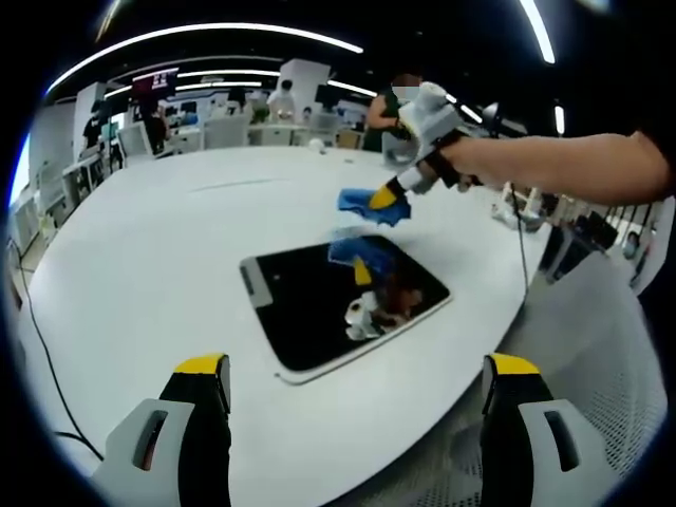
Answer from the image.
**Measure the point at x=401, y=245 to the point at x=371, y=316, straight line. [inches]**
7.0 inches

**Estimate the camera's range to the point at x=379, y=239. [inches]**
14.2 inches

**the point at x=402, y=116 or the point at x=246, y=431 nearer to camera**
the point at x=246, y=431

